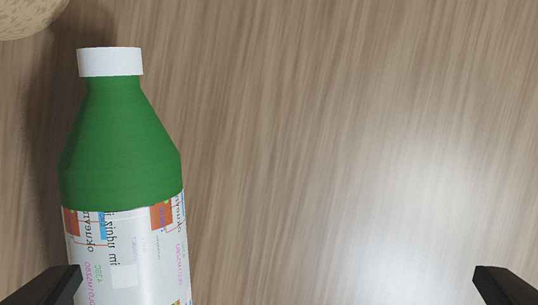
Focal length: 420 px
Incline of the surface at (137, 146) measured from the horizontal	37 degrees
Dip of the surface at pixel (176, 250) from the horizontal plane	59 degrees
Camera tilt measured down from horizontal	76 degrees
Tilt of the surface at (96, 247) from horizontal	18 degrees
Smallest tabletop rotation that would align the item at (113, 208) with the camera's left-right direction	88 degrees
